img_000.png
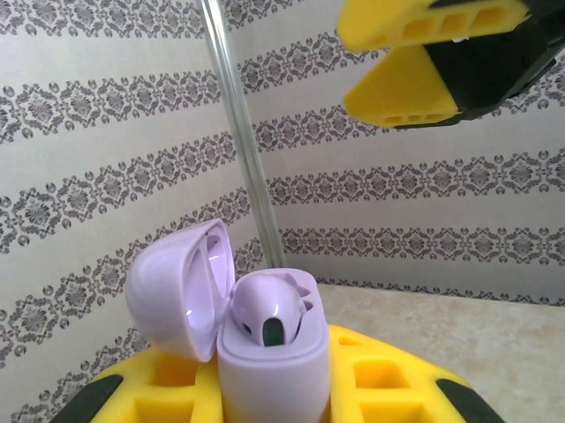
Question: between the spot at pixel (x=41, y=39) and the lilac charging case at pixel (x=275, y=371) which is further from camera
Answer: The spot at pixel (x=41, y=39)

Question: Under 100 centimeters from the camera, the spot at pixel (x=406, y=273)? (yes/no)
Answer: Yes

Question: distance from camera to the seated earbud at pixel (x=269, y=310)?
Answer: 6.1 centimeters

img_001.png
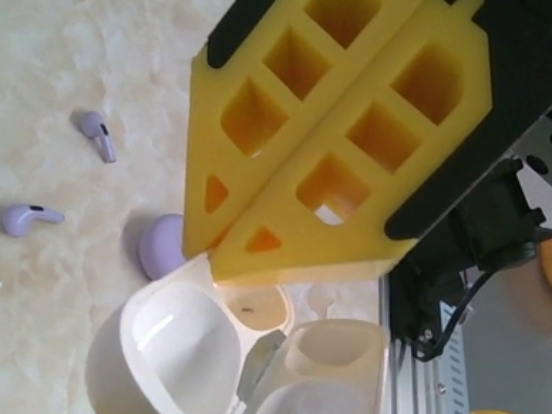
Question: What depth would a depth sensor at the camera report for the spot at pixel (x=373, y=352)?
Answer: 9.9 centimeters

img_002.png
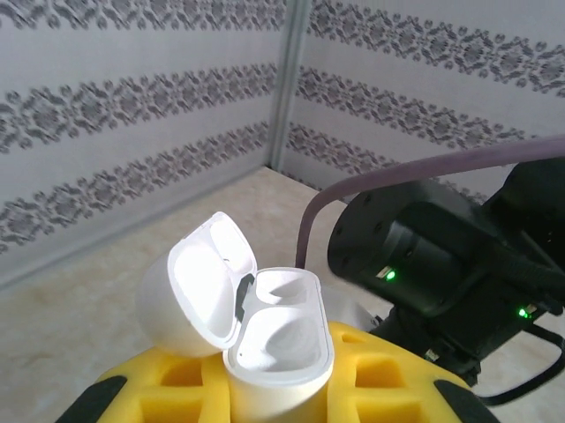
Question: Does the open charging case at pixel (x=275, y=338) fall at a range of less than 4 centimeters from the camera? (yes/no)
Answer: No

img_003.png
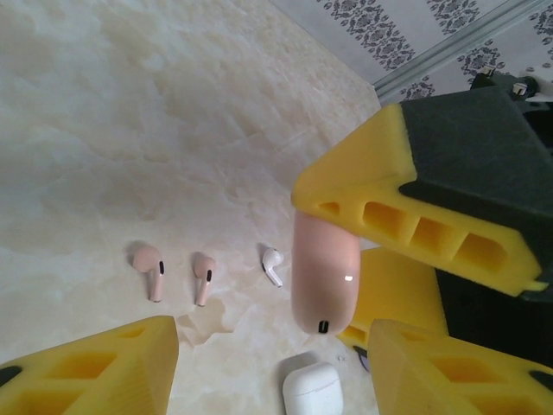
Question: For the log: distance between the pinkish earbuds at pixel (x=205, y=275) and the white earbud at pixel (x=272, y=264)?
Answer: 7.2 centimeters

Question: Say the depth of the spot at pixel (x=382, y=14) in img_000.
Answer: 12.0 centimeters

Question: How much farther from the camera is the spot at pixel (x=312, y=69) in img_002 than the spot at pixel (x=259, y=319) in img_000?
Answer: 70.8 centimeters

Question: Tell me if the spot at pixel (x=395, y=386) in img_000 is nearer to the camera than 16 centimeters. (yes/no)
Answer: Yes

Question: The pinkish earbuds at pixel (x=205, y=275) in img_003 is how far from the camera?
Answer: 22.6 centimeters

